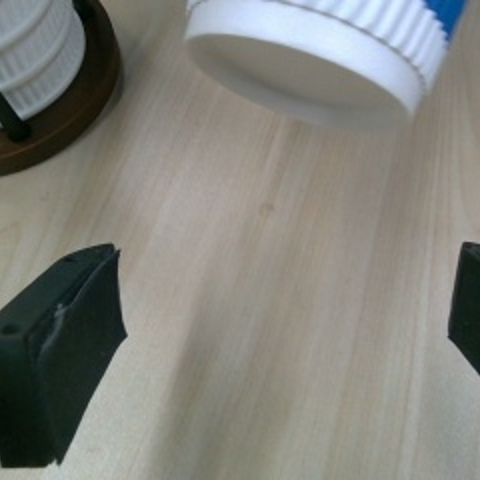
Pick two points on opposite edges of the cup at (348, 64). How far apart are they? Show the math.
Actual size ≈ 5.3 cm
Edges: (199, 64), (441, 64)
Size in pixels = 441 - 199 = 242 px
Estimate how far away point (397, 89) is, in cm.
8.5
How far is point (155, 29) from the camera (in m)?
0.202
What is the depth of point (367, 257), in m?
0.162
